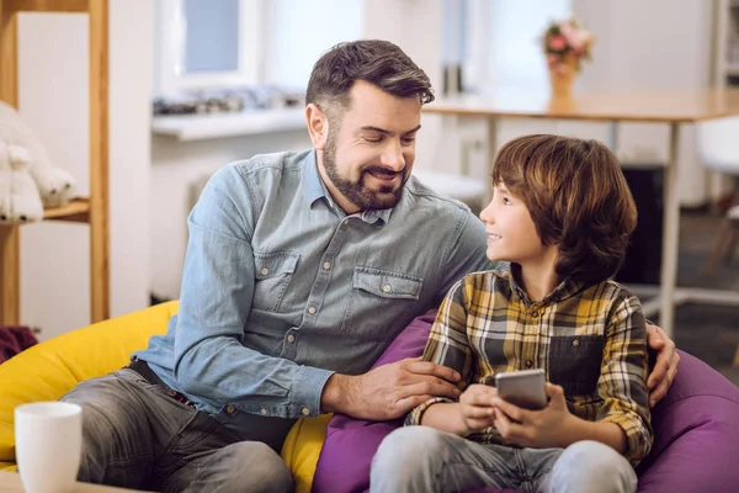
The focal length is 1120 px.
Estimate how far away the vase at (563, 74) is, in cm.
487.1
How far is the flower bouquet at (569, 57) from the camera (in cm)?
478.5
